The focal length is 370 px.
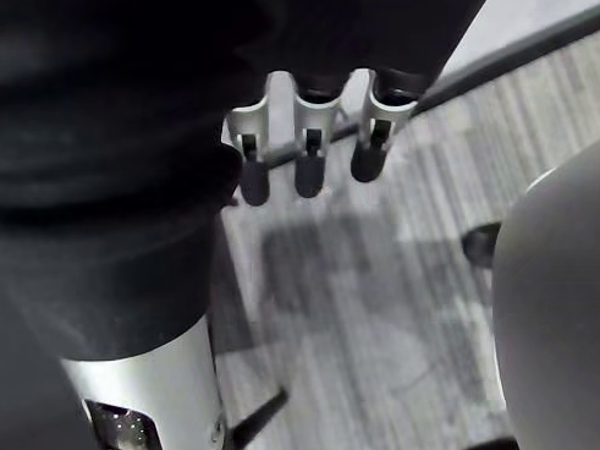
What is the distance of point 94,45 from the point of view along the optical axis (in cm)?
4.4

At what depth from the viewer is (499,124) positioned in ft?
1.832

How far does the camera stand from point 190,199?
2.41 inches

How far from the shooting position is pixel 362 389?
0.603 meters

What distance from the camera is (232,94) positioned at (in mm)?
61

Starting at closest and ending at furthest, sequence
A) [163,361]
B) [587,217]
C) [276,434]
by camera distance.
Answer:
1. [163,361]
2. [587,217]
3. [276,434]

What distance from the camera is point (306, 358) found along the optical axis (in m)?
0.647

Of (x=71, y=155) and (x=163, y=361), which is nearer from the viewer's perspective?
(x=71, y=155)

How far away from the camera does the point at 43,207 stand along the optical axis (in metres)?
0.052

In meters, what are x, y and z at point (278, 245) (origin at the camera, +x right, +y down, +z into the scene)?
(-0.040, 0.036, 0.689)

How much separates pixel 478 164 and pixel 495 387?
1.076 feet

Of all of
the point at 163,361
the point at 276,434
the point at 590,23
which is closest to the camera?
the point at 163,361

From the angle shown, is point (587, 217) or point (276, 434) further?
point (276, 434)

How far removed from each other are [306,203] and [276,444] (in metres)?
0.438

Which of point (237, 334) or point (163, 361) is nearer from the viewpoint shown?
point (163, 361)

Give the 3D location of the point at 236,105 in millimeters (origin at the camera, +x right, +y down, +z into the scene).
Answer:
(-11, -20, 64)

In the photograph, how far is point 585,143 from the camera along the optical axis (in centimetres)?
51.2

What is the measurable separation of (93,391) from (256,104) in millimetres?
91

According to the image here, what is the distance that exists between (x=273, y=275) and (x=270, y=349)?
135mm

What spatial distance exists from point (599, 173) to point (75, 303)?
0.651ft

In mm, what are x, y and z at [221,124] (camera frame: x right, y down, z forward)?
(-13, -17, 64)

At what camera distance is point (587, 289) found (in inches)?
5.92

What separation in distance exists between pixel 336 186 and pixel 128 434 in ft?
1.952
